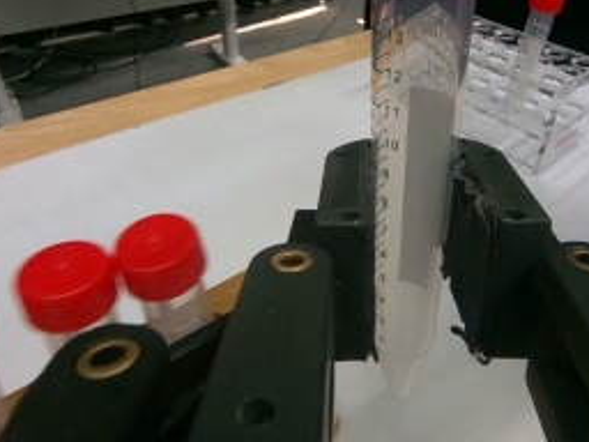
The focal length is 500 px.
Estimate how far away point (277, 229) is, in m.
0.319
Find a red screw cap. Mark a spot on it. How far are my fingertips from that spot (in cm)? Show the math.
Where the fingertips would meet: at (406, 199), depth ≈ 11.4 cm
Red screw cap: at (162, 261), depth ≈ 11.8 cm
Ahead = object depth - fingertip depth = 11.8 - 11.4 = 0.4 cm
Right of the fingertips ≈ -5.7 cm
Down from the fingertips ≈ 1.5 cm
Total distance = √(ahead² + right² + down²) = √(0.4² + (-5.7)² + 1.5²) = 5.9 cm
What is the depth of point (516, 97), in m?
0.380
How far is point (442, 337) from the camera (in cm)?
26.2
